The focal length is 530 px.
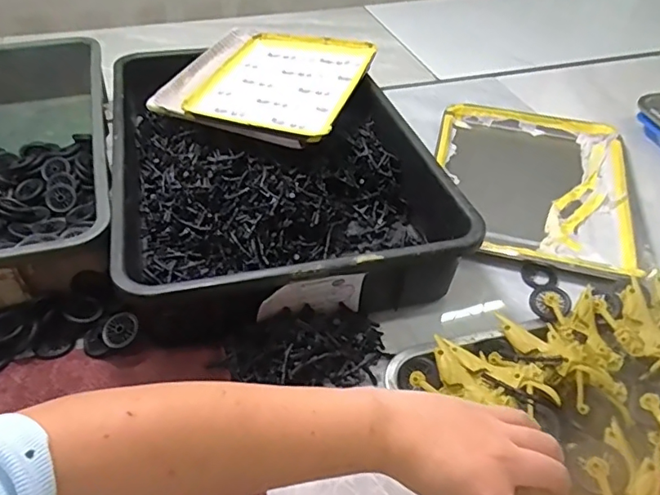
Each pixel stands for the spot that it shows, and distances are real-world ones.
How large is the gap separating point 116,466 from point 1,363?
304 millimetres

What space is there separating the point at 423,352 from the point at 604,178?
0.439 m

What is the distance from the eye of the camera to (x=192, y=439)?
0.291 metres

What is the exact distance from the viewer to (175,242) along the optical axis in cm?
60.7

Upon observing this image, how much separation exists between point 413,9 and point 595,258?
92.3 centimetres

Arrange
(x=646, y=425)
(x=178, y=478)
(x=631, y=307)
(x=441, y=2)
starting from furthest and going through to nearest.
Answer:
1. (x=441, y=2)
2. (x=631, y=307)
3. (x=646, y=425)
4. (x=178, y=478)

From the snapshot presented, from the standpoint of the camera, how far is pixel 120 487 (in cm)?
27.8

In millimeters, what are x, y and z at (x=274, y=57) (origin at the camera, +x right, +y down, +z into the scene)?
(-84, -287, 802)

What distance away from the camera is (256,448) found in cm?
30.7

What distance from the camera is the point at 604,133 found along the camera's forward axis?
0.851 m

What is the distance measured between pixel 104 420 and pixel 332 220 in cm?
41.5

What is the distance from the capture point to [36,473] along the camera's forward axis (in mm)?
247

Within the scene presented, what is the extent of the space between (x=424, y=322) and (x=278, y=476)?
0.297 meters

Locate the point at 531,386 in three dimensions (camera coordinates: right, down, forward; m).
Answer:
(0.168, 0.117, 0.458)

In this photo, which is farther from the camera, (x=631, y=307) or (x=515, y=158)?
(x=515, y=158)

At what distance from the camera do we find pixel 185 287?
46.5cm

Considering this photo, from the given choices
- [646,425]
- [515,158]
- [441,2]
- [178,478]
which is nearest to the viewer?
[178,478]

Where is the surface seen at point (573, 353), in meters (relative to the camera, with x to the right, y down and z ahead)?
(0.206, 0.090, 0.470)

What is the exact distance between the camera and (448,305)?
602 mm

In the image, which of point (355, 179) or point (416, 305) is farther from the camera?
point (355, 179)

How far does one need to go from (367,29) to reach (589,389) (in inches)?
36.27

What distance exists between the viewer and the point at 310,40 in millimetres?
831
